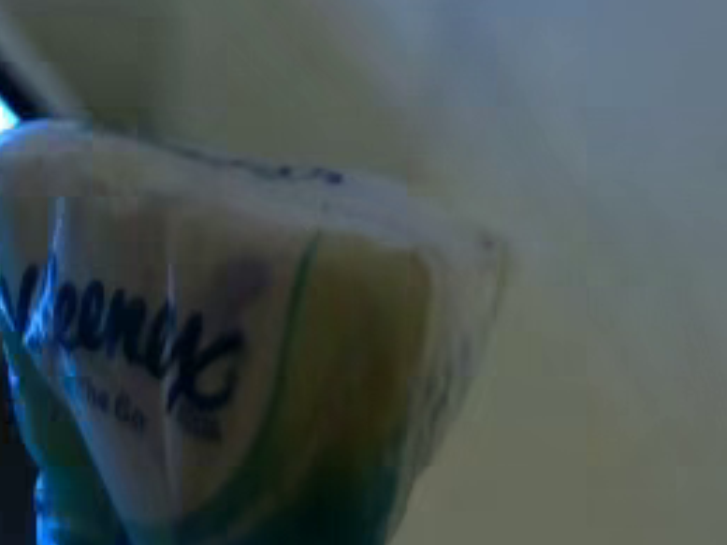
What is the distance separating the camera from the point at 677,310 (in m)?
0.246

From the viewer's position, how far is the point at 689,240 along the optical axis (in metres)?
0.238

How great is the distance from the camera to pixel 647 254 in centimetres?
23.8

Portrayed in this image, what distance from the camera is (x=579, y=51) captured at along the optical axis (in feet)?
0.711

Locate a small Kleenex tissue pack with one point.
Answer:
[206, 355]

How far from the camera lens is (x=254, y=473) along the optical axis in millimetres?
67

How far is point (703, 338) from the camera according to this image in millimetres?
249

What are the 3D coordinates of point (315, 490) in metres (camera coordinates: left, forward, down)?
(0.004, 0.067, 0.016)

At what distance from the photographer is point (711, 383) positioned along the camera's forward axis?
0.255 meters

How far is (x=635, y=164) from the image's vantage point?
229mm
